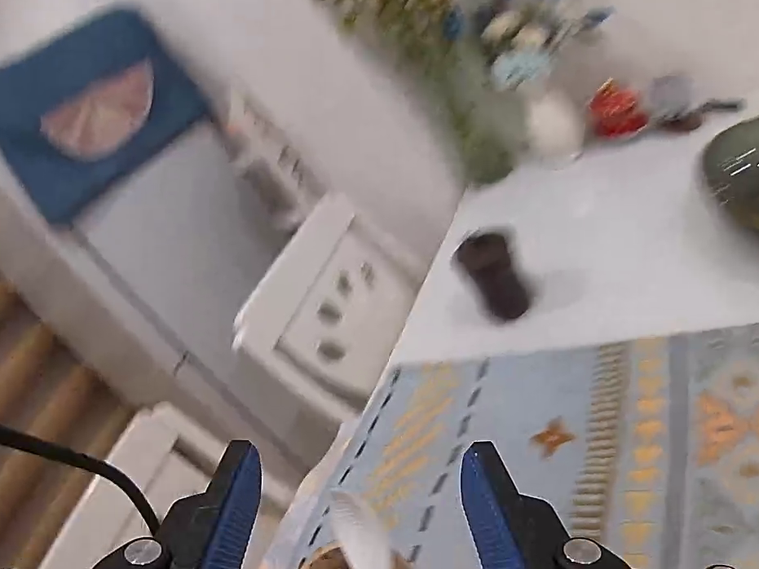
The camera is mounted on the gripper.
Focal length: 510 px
Query: Imagine someone sliding the dark cup over to the paddles. Right or left, in the image?
Result: left
Query: To reach the dark cup in this image, which way should the paddles go vertically?
Result: up
Query: Is the dark cup farther from the camera or closer to it than the paddles?
Result: farther
